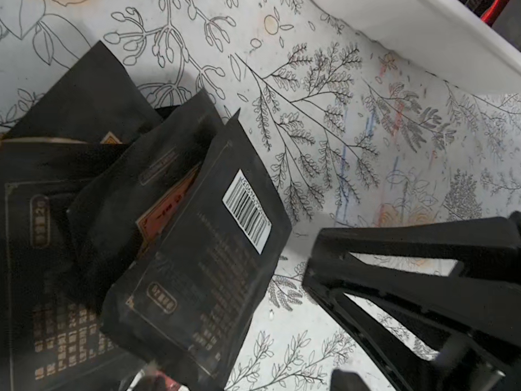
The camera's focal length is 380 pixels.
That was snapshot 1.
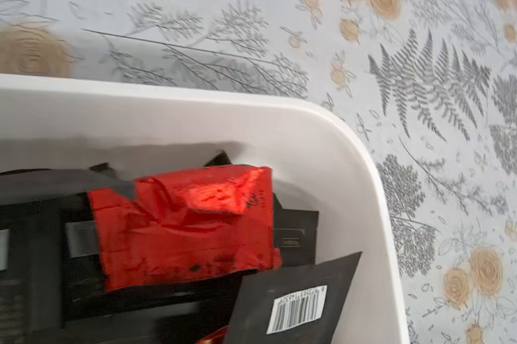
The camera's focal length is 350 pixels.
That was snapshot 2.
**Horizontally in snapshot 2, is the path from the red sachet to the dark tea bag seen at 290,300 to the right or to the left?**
right

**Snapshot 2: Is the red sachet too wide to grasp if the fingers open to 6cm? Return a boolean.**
false

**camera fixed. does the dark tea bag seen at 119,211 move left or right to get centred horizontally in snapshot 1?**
right

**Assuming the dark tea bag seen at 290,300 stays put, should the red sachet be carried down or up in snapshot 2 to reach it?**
down

